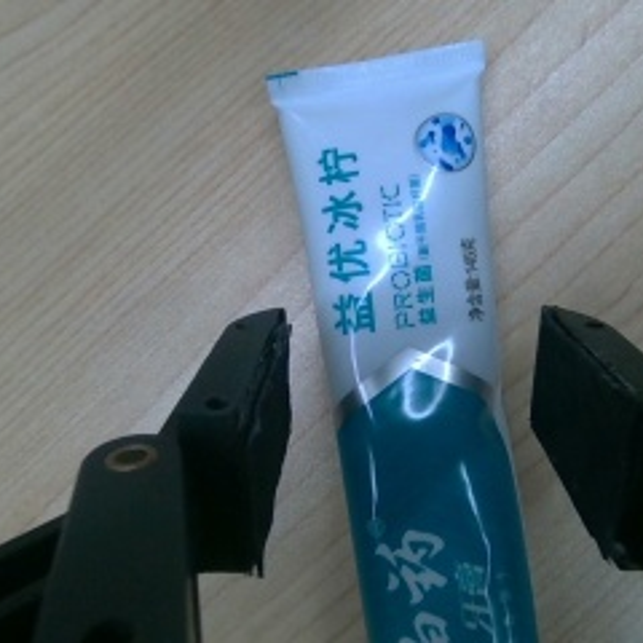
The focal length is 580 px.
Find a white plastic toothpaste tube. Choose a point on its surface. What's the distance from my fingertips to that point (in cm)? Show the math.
Where the fingertips would meet: pixel (403, 360), depth: about 11.4 cm
White plastic toothpaste tube: pixel (379, 116), depth: about 11.9 cm
Forward = object depth - fingertip depth = 11.9 - 11.4 = 0.5 cm
Right of the fingertips: about -0.4 cm
Down from the fingertips: about -5.0 cm
Distance = sqrt(forward^2 + right^2 + down^2) = sqrt(0.5^2 + (-0.4)^2 + (-5.0)^2) = 5.0 cm
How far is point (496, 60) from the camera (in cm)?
12.9
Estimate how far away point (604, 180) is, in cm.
12.6
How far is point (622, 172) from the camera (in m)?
0.126
